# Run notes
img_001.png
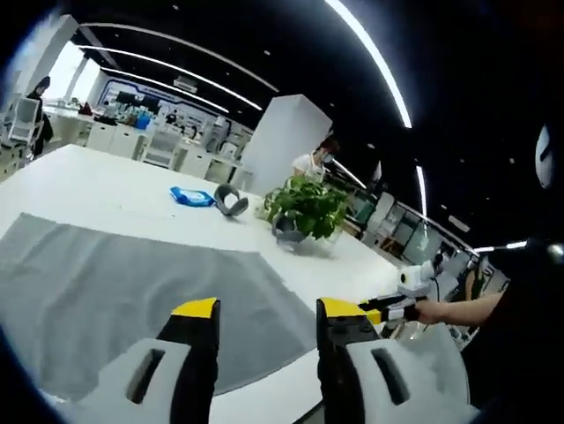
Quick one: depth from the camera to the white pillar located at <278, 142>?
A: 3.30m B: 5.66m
A
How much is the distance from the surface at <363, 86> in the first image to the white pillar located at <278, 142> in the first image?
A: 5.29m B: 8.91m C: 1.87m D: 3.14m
C
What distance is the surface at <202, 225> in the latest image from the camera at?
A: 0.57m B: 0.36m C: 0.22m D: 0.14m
A
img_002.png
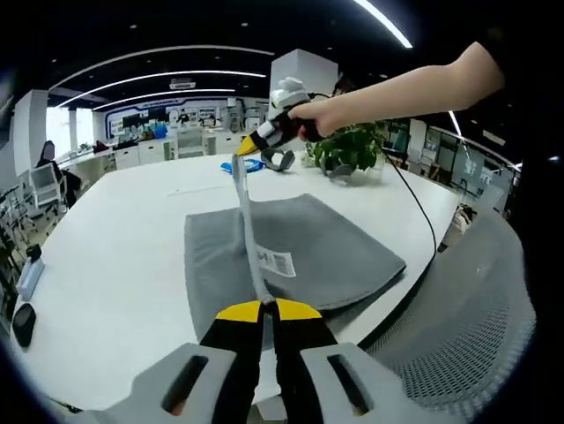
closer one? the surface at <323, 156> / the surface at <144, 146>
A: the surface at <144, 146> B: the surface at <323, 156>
B
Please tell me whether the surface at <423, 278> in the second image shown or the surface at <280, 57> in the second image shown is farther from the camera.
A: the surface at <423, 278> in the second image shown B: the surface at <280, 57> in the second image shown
B
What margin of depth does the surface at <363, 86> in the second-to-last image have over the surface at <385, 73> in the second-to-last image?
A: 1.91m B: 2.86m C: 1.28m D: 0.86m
D
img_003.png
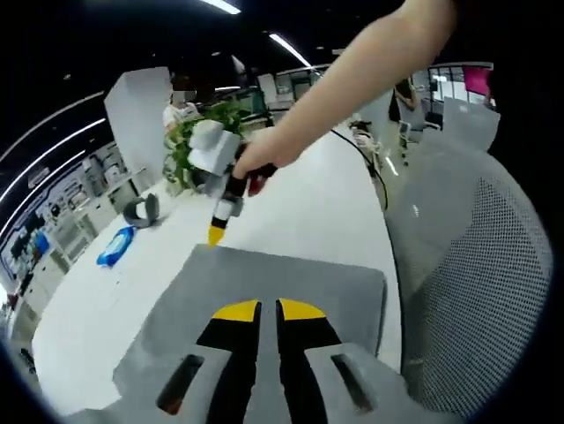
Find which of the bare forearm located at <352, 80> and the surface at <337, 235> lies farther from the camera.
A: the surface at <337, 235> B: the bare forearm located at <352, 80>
A
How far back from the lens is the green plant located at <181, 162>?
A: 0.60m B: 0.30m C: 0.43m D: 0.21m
A
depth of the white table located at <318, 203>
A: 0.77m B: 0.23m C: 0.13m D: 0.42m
D
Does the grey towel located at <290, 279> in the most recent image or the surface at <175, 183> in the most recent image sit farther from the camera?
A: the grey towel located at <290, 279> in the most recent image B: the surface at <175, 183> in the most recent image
B
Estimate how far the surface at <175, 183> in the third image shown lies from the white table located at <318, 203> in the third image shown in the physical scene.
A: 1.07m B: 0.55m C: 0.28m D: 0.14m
B
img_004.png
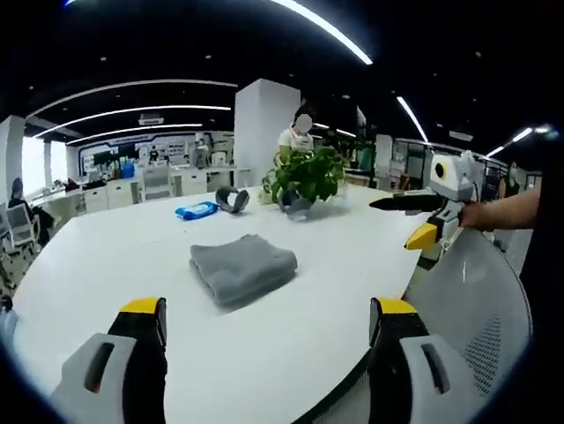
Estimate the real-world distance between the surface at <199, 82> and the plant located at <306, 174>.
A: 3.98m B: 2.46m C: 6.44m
A
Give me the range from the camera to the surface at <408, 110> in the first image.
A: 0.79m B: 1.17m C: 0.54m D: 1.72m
D
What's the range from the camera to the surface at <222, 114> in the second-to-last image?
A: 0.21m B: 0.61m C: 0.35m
B
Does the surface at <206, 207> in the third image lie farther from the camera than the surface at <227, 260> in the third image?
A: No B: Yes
B
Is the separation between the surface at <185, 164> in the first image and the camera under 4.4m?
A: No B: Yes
B
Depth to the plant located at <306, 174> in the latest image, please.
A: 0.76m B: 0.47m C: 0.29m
A
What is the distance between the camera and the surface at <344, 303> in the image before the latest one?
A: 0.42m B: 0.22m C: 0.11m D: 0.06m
B
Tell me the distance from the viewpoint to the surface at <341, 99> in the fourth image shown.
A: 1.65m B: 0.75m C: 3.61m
C
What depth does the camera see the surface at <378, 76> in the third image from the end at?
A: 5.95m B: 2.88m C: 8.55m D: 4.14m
B
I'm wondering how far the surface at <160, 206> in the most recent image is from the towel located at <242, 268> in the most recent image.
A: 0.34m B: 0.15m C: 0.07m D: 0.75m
D
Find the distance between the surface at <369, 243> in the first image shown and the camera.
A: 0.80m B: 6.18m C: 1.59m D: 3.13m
D
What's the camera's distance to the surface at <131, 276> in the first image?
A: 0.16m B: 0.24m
B
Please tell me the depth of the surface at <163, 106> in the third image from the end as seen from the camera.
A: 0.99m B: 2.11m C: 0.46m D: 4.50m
D
